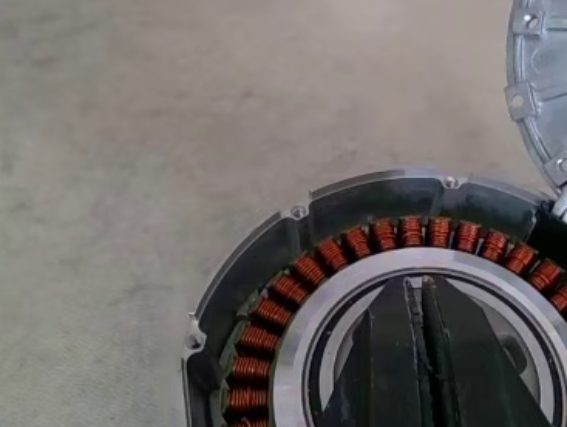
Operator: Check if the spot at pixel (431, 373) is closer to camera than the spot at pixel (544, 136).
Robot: yes
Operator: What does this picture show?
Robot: It shows an opened round metal motor with a ring of copper coils, on a plain grey-beige surface, with dark gripper fingers in front of it.
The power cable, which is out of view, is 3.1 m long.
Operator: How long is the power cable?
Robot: 3.1 m
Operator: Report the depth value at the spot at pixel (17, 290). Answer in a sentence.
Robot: Its depth is about 14.1 cm.
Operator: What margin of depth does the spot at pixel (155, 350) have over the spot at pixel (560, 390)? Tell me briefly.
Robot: 2.9 cm more distance.
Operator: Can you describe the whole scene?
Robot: A round metal housing with copper windings around a silver ring sits at the lower right, partly covered by a dark gripper. Part of another silver metal piece with screw holes shows at the upper right edge. The rest of the view is a plain, mottled grey-beige surface.
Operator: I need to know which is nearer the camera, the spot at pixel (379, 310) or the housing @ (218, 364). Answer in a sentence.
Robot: The spot at pixel (379, 310) is in front.
